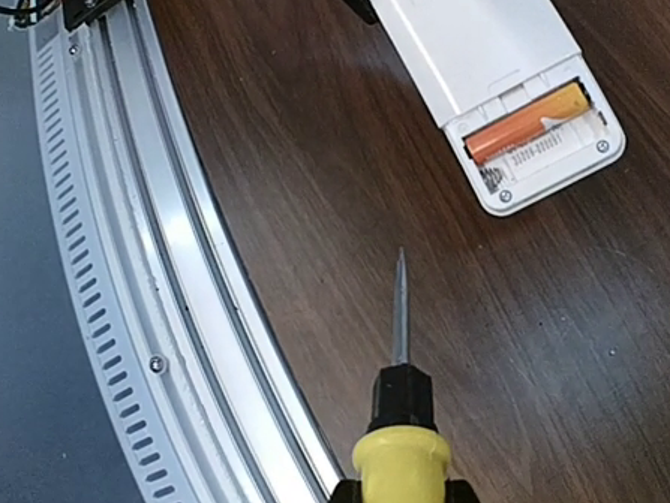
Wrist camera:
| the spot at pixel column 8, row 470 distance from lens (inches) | 12 |
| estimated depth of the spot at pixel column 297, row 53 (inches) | 12 |
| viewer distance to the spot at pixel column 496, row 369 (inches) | 10 |
